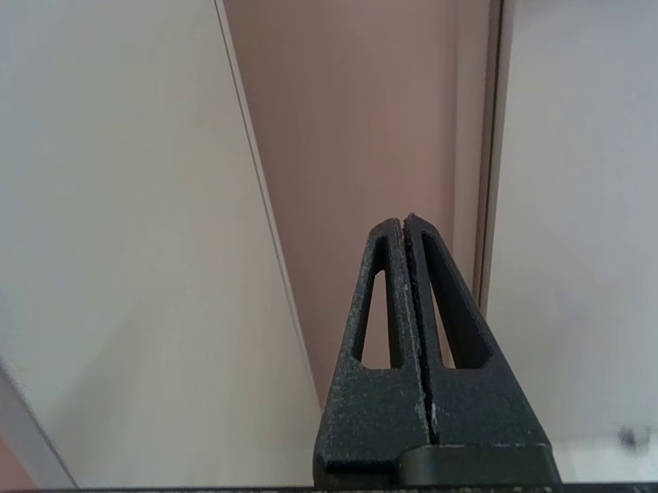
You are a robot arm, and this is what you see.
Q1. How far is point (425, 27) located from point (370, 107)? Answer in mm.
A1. 115

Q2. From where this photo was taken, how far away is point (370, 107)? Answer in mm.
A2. 581

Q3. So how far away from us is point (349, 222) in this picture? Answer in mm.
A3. 664

